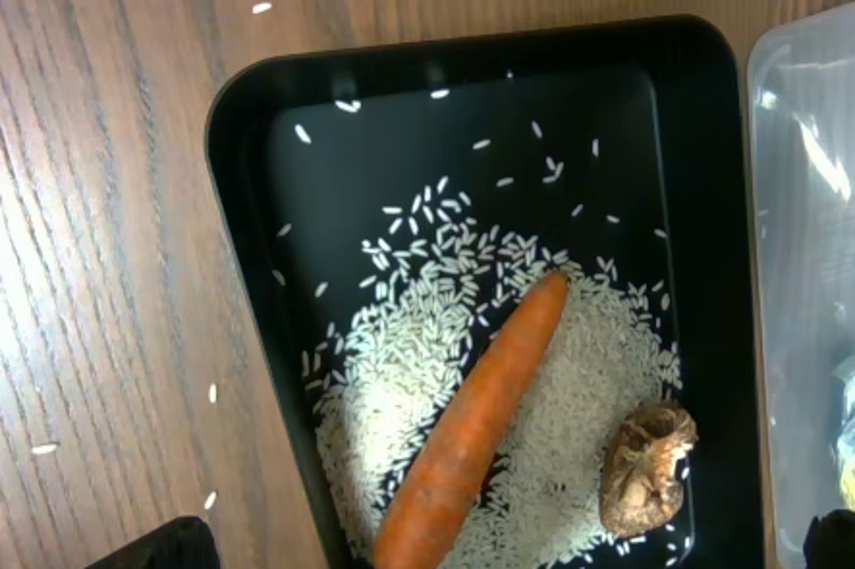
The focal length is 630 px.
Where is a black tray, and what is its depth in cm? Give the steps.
Position in the image: (628, 83)
Edge pixels: (275, 381), (751, 333)
Size in the image = √((751 - 275)² + (381 - 333)²) = 478 px
Physical size ≈ 19.0 cm
Depth = focal length · physical size / size in the image = 630 · 19.0 / 478 = 25.0 cm
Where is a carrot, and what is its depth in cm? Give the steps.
Position in the image: (435, 498)
Edge pixels: (445, 411), (498, 439)
Size in the image = √((498 - 445)² + (439 - 411)²) = 60 px
Physical size ≈ 2.3 cm
Depth = focal length · physical size / size in the image = 630 · 2.3 / 60 = 24.1 cm
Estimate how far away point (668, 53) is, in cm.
24.6
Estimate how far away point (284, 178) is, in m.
0.21
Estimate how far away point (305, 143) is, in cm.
21.4
